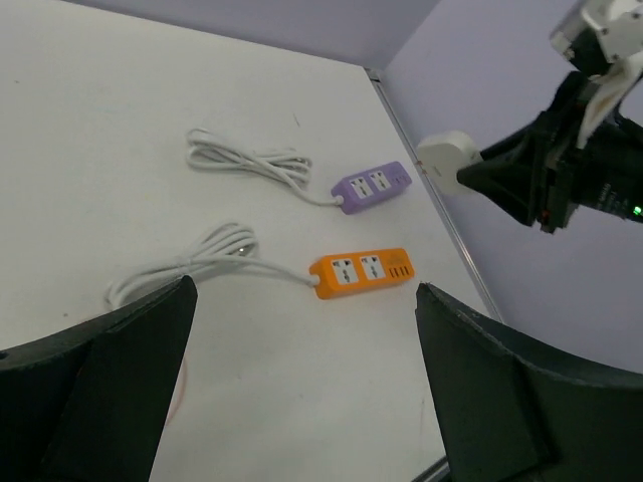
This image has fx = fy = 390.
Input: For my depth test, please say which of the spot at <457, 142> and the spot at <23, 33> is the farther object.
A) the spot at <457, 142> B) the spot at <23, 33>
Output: B)
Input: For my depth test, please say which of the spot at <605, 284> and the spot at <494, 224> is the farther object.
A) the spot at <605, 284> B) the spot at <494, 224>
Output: B)
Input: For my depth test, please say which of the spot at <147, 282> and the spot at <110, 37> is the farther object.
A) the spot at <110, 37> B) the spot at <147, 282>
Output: A)
